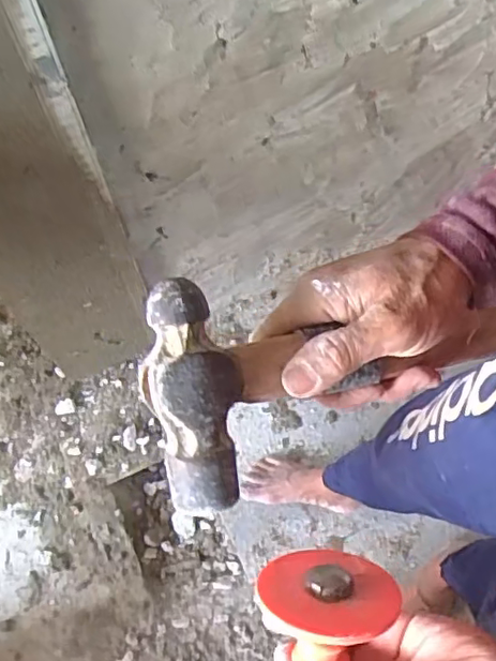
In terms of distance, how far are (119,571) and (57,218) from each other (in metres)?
0.626

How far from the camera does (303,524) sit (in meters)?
1.192

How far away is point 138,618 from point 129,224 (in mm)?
667

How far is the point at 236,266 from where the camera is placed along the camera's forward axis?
48.68 inches

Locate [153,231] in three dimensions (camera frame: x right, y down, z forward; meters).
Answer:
(-0.141, -0.142, 1.005)

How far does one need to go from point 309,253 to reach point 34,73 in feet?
2.277

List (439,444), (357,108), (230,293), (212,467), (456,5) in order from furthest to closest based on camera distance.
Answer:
(230,293) → (357,108) → (456,5) → (439,444) → (212,467)

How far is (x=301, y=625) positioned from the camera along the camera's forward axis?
30.6 cm

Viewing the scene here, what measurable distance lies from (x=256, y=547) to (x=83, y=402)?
436mm

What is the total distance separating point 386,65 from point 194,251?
0.407m

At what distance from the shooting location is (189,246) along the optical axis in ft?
3.594

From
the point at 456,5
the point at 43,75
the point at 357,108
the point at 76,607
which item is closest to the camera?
the point at 43,75

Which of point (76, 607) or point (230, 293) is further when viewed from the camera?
point (230, 293)

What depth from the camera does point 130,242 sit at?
3.276 feet

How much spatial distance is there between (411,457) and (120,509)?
2.242ft

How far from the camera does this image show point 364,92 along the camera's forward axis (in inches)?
36.82

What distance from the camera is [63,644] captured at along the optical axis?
1.083 metres

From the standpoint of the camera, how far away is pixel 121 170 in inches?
34.24

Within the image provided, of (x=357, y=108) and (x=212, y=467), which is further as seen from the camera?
(x=357, y=108)

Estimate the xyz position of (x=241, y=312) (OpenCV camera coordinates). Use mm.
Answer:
(-12, -30, 1346)

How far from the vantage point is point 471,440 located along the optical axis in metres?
0.544

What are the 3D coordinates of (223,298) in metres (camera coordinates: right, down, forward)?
(-0.048, -0.057, 1.313)

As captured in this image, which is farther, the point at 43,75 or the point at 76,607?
the point at 76,607
